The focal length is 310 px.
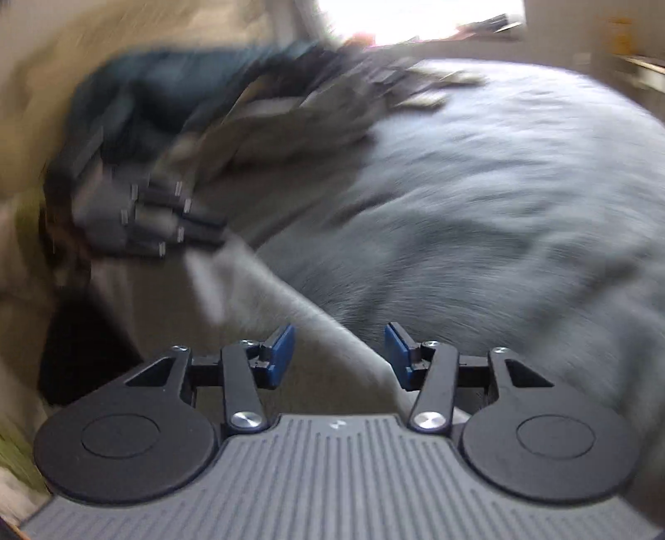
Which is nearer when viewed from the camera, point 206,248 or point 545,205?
point 545,205

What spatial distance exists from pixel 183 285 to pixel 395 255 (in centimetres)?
19.6

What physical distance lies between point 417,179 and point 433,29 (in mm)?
2579

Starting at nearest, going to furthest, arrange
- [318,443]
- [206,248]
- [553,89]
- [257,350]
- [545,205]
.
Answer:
[318,443] < [257,350] < [545,205] < [206,248] < [553,89]

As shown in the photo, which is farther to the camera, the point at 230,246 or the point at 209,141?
the point at 209,141

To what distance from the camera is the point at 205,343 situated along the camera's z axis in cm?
21.3

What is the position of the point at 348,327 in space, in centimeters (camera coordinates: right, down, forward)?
(0.9, 5.0, 19.9)

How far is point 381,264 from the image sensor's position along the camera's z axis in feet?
0.782

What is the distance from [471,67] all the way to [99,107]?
5.023 ft

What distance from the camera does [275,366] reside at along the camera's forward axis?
0.311 feet

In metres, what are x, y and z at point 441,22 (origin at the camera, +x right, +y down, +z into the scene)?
(0.901, -1.954, 1.952)

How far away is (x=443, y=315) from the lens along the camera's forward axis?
189 millimetres

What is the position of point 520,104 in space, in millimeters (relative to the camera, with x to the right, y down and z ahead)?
(416, -332, 541)

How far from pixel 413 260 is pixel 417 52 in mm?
2329

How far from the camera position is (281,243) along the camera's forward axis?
29.0 centimetres

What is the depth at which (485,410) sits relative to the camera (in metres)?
0.055

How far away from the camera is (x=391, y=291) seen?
215 mm

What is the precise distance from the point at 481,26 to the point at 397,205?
223.2cm

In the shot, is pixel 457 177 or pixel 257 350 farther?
pixel 457 177

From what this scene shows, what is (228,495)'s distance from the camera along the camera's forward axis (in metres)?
0.035

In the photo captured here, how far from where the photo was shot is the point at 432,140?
42.4 cm

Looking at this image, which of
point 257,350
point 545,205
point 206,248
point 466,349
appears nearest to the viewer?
point 257,350

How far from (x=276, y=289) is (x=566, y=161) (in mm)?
395
